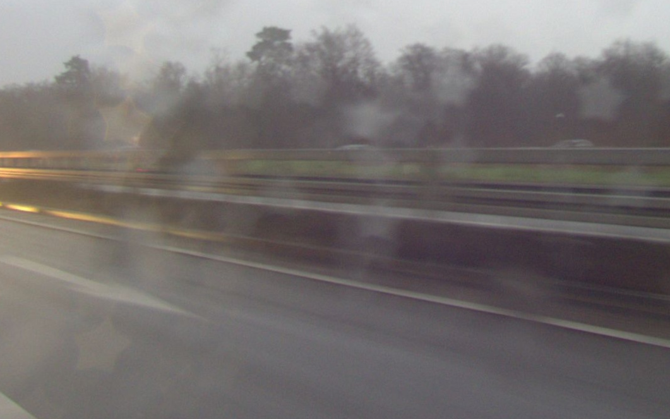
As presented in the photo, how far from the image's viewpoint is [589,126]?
6.87m

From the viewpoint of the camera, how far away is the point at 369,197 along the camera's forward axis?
9287 millimetres

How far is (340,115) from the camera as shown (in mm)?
74007

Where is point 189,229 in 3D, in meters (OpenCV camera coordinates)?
(-2.50, 0.31, 11.50)

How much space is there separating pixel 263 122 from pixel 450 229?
6973 cm

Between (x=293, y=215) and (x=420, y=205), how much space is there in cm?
388

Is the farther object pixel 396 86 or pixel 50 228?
pixel 396 86

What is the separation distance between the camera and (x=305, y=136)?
73.8 meters

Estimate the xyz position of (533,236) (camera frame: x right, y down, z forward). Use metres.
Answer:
(2.49, 0.34, 7.71)

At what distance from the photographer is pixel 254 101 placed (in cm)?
7697

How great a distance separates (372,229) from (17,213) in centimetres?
1176

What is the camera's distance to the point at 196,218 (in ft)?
37.8

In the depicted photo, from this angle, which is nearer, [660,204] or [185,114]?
[660,204]

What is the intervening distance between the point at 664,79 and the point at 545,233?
2.36 m

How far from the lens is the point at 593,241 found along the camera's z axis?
24.2 ft

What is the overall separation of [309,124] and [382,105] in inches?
351

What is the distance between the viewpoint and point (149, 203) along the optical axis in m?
15.5

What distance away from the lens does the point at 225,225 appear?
1078cm

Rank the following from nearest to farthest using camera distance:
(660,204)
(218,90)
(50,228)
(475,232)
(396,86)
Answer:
(660,204), (475,232), (50,228), (396,86), (218,90)

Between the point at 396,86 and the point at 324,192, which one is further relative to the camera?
the point at 396,86

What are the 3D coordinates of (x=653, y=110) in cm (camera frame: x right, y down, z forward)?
(342, -101, 634)

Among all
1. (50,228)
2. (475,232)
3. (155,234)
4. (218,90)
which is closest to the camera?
(475,232)

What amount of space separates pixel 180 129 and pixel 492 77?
39.3 meters
